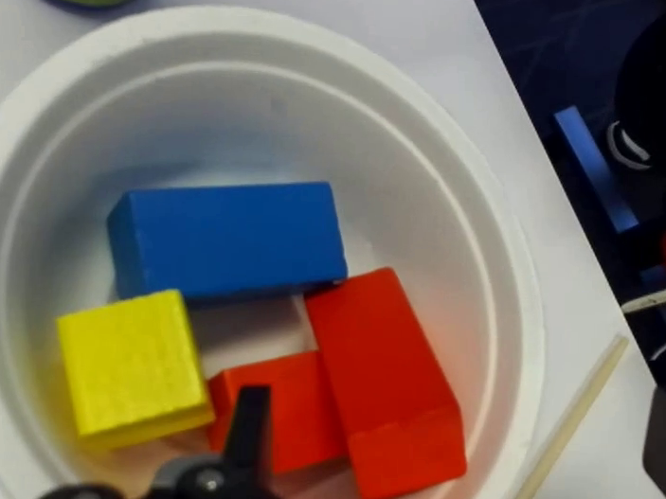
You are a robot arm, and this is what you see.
Which is farther out, the red block at [389, 387] or the wooden stick at [560, 444]? the wooden stick
Looking at the picture, what's the actual width of the yellow block at [133, 367]? 31 mm
What gripper opening do I need for the blue block at [231, 238]? 31 mm
Could you estimate how far the yellow block at [133, 367] is from the camera? 164 mm
Tell me the distance from the viewpoint to the blue block at [231, 238]. 187 mm
what length is the blue block at [231, 238] 65 mm
